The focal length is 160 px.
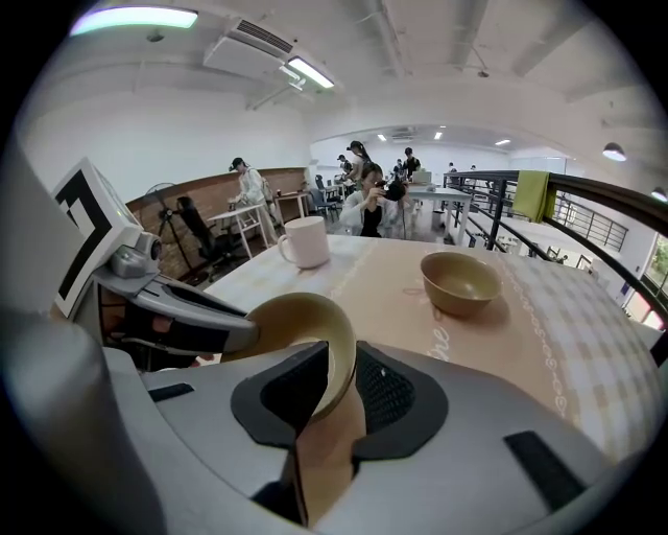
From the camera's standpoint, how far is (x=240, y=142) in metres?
2.198

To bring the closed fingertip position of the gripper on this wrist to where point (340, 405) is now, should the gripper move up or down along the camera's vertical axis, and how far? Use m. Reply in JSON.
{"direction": "down", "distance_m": 0.069}

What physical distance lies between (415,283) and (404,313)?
0.071 meters

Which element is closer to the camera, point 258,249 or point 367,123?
point 258,249

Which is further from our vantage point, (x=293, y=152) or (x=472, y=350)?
(x=293, y=152)

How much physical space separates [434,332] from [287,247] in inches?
16.07

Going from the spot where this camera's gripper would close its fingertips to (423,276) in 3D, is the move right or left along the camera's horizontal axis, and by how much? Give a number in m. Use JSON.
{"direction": "right", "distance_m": 0.109}

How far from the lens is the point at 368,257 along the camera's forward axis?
0.335 meters

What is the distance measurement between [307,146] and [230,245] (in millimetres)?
3653

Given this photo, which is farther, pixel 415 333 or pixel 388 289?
pixel 388 289

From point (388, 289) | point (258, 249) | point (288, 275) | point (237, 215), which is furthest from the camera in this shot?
point (258, 249)

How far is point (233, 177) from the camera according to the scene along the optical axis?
7.648 feet

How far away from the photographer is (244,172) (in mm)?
1977

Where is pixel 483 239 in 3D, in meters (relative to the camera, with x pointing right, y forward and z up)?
(1.317, 1.158, 0.253)

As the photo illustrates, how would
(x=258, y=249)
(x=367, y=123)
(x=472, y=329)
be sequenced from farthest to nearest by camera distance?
1. (x=367, y=123)
2. (x=258, y=249)
3. (x=472, y=329)

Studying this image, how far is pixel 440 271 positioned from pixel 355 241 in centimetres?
23.4

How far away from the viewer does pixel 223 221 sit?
2087 millimetres

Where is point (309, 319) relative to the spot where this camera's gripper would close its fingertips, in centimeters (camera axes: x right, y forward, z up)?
(-2.3, 3.5, 0.4)

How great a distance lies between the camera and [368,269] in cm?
29.5

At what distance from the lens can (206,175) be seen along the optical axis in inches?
74.08

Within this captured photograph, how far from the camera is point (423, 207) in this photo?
4.110 m

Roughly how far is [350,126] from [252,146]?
2367mm

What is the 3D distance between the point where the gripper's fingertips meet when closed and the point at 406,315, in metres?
0.126

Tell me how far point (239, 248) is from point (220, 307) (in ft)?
9.884

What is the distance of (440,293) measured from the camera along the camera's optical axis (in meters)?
0.161

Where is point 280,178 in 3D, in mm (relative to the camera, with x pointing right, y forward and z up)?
(-1459, 3315, 2112)

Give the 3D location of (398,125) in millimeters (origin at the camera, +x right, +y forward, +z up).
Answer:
(1281, 2752, 3204)
